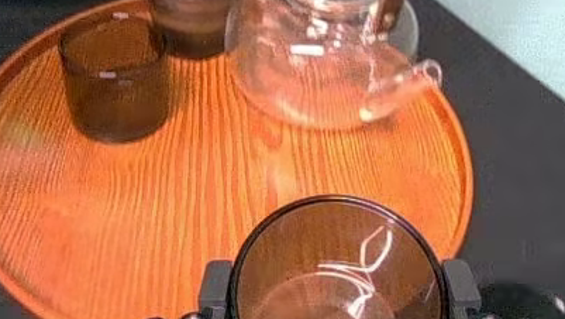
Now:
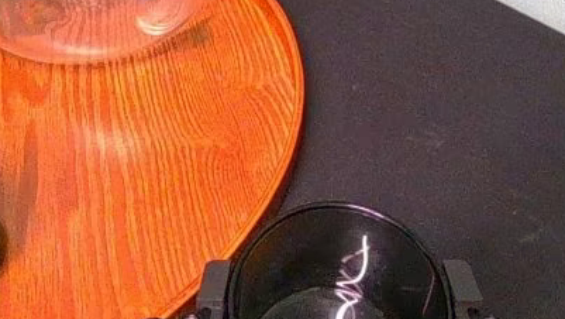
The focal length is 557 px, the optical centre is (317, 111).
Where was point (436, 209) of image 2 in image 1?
[563, 301]
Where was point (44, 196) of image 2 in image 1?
hidden
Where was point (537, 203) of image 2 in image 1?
out of view
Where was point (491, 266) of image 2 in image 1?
out of view
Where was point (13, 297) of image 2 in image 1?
hidden
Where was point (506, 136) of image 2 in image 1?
out of view
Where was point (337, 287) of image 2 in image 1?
out of view
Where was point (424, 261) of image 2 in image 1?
out of view
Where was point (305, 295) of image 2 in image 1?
out of view
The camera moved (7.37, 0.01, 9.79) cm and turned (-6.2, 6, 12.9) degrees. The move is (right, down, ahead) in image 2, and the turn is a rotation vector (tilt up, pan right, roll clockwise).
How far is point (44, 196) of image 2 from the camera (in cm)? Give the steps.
Same point in image 1: hidden, so can't triangulate
Estimated depth ≈ 24.1 cm
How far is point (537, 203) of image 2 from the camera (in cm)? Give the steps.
Same point in image 1: out of view, so can't triangulate
Estimated depth ≈ 25.6 cm
